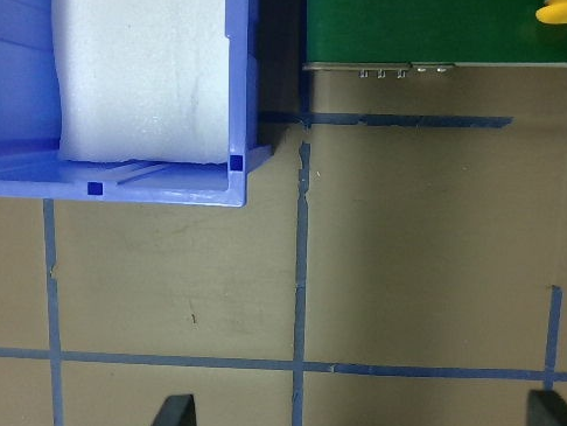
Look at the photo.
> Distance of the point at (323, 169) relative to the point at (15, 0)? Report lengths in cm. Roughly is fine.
28cm
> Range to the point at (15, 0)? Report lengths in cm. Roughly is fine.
42cm
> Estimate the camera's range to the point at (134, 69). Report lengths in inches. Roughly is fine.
18in
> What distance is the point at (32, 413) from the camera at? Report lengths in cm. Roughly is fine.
56cm
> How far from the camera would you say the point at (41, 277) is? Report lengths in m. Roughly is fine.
0.54m
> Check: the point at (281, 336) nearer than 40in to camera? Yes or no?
yes
